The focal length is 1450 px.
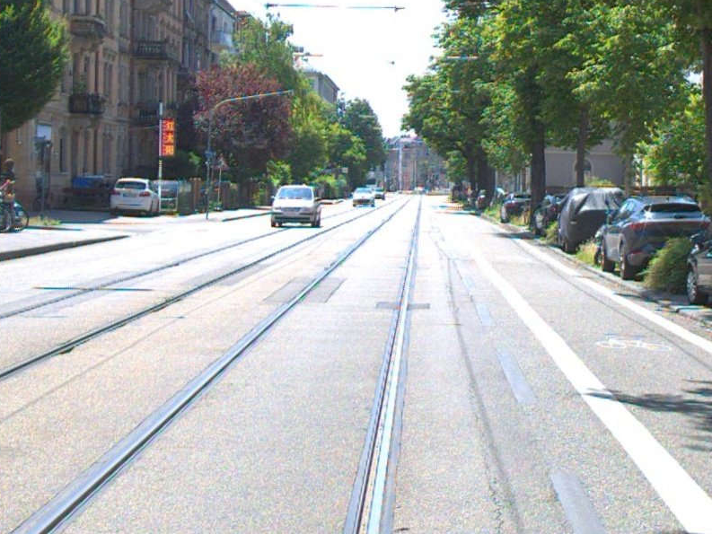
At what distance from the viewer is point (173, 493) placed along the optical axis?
7234 millimetres

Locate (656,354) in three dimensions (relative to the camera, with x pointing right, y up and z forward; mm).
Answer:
(2959, -814, 14191)

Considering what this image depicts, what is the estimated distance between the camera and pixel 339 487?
745 cm

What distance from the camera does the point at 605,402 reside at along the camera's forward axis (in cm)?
1048

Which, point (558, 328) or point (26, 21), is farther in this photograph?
point (26, 21)

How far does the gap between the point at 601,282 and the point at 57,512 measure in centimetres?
2049

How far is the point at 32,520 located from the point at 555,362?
23.0 feet

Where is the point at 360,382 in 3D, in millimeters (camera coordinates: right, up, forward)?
(40, -851, 11281)

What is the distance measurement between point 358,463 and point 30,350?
5821 millimetres

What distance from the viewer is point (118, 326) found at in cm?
1516

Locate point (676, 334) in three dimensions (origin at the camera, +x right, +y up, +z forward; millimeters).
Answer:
(3617, -731, 16275)

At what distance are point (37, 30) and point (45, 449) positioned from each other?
4157 cm

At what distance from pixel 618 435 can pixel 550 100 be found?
37586mm

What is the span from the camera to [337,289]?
21.2 meters

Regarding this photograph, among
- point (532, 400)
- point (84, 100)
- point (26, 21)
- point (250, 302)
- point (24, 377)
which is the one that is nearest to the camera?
point (532, 400)

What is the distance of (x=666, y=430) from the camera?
9.33 meters

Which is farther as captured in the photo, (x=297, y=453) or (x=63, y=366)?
(x=63, y=366)

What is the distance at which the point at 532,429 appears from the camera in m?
9.23

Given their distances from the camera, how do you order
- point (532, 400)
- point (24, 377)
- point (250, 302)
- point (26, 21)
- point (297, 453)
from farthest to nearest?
point (26, 21), point (250, 302), point (24, 377), point (532, 400), point (297, 453)

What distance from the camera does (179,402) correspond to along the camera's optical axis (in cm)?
1018

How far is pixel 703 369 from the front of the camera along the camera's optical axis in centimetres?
1302

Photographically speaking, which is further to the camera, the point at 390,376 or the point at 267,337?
the point at 267,337

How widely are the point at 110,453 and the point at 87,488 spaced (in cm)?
91
